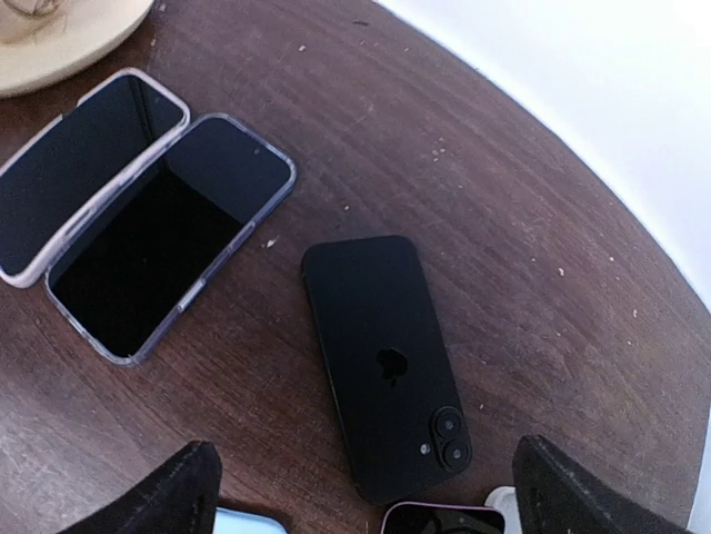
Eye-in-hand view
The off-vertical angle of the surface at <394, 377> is 89 degrees.
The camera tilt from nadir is 27 degrees.
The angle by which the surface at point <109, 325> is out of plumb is 89 degrees.
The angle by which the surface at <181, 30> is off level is 0 degrees.
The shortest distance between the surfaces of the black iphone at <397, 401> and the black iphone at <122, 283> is 3.0 centimetres.
